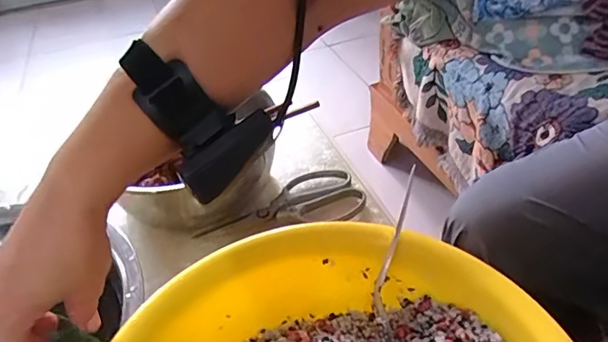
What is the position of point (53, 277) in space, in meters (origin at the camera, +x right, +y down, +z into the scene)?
(-0.155, 0.066, 0.300)

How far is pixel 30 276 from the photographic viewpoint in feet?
0.964

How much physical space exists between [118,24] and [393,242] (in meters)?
2.389

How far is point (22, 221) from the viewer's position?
0.289 meters

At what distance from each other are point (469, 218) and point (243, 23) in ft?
1.066

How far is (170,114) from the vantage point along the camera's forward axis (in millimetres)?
299

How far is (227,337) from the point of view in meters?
0.412

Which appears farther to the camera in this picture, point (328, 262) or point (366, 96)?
point (366, 96)

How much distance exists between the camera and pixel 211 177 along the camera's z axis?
12.29 inches

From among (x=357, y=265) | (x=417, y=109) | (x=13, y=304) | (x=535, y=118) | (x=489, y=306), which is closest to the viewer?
(x=13, y=304)

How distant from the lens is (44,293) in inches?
11.81

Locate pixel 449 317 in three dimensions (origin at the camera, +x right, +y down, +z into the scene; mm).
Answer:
(110, 111, 367)

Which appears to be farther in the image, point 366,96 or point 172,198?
point 366,96

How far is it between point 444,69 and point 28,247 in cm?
82.2

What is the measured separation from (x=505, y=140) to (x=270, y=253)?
566mm

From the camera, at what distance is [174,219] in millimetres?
559

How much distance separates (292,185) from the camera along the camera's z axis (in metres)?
0.628

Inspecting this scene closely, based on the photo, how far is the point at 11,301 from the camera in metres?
0.295

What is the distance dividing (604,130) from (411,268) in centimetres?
29.3

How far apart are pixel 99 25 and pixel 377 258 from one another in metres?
2.434

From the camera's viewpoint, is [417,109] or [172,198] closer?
[172,198]

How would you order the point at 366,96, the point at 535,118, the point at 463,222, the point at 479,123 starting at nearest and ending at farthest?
the point at 463,222
the point at 535,118
the point at 479,123
the point at 366,96

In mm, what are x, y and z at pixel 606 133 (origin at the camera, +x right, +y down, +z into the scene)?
(322, -39, 516)
